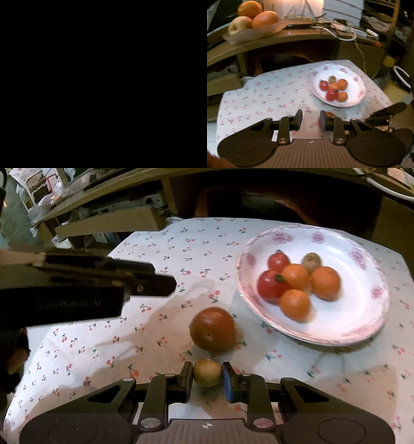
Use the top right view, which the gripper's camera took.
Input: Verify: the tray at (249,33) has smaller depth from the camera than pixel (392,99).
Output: Yes
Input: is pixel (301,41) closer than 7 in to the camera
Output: No
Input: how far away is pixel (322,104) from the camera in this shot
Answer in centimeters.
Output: 25.9 cm
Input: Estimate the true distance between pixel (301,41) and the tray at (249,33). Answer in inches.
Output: 11.1 in
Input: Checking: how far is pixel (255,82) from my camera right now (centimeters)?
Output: 29.2 cm
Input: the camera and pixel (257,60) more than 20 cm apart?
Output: Yes
